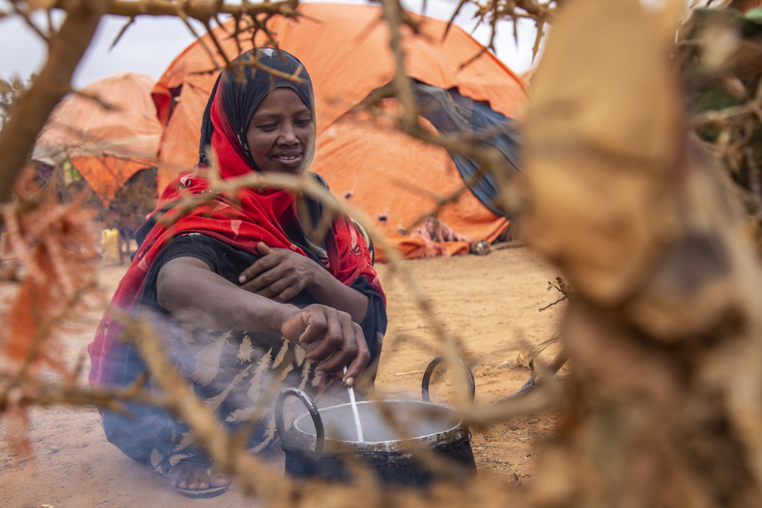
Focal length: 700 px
Input: camera distance: the metal stirring stick seen at (354,410) less than the point at (633,171)? Return a boolean.
Output: false
Input: How much distance separates the camera from the point at (548,204)? Answer in a sentence.
Output: The estimated depth of the point at (548,204) from the camera is 61.6 cm.
Input: What's the camera depth reading for the point at (593,467)? Answer in a sentence.
Output: The distance between the lens and the point at (593,467) is 63.5 cm.
Input: What's the range from the camera to the point at (645,127)? Answer in a sentence.
Output: In camera coordinates, the point at (645,127) has a depth of 59.9 cm.
Input: How far is the point at (633,171) to the metal stirring stick seen at (354,410)? Answer in a sentence.
Output: As the crow flies, the point at (633,171) to the metal stirring stick seen at (354,410) is 94.8 cm.
Input: what is distance between the point at (645,127) and the point at (548,204)
Answer in a sentence.
Output: The estimated distance from the point at (548,204) to the point at (645,127) is 10.3 cm.
